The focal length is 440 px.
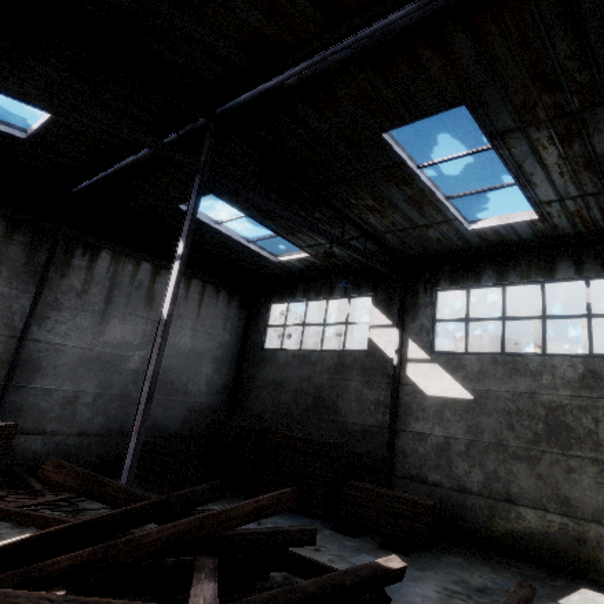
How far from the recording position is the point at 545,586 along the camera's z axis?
8909 mm

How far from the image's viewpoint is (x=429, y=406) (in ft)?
42.5

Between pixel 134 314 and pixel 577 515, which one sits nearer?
pixel 577 515

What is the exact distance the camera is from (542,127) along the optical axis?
7.53m

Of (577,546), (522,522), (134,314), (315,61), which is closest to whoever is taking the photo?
(315,61)

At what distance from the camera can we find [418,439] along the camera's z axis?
13.0 metres

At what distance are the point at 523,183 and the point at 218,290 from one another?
13.2m

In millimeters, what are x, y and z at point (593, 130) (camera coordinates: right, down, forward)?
(5388, -3165, 7270)

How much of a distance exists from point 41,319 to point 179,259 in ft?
27.0

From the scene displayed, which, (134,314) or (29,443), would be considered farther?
(134,314)

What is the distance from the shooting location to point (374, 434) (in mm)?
14105

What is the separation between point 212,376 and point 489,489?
1141 centimetres

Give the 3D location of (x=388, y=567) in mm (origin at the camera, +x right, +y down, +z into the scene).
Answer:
(1230, 3583, 6224)

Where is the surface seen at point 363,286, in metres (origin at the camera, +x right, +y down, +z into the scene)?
(2.34, -0.59, 15.87)

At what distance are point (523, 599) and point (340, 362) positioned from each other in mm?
10420

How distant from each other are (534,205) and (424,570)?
331 inches

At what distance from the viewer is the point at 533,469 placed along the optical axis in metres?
10.6

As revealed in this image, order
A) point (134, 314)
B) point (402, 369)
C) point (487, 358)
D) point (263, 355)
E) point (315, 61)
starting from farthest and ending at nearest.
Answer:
1. point (263, 355)
2. point (134, 314)
3. point (402, 369)
4. point (487, 358)
5. point (315, 61)

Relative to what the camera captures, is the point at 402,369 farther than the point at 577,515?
Yes

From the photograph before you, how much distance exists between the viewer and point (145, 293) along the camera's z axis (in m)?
17.0

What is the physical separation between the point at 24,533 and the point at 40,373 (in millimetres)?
6081

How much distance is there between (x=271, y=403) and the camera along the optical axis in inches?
700

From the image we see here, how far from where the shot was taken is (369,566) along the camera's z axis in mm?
6141
